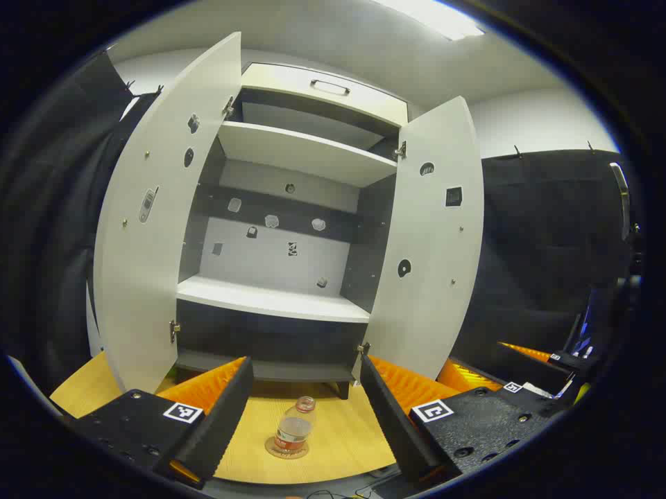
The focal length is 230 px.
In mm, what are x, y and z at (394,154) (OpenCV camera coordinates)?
(182, -304, 565)

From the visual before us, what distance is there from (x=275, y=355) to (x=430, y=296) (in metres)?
0.46

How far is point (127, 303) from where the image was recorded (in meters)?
0.18

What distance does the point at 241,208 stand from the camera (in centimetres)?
66.5

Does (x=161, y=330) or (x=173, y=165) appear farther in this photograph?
(x=161, y=330)

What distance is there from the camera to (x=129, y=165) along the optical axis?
0.14 m

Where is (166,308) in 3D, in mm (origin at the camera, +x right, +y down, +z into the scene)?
(-302, 123, 309)

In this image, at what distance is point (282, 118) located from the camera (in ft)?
1.95

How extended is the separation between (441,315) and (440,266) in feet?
0.31

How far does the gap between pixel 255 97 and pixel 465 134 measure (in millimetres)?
552

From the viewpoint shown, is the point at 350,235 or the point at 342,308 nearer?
the point at 342,308

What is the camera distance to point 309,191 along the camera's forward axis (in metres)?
0.74

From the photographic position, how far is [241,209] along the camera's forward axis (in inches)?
26.21

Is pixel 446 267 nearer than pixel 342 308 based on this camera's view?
Yes

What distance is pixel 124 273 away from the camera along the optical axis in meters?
0.17

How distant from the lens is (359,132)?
2.089 feet

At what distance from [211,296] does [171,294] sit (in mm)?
96
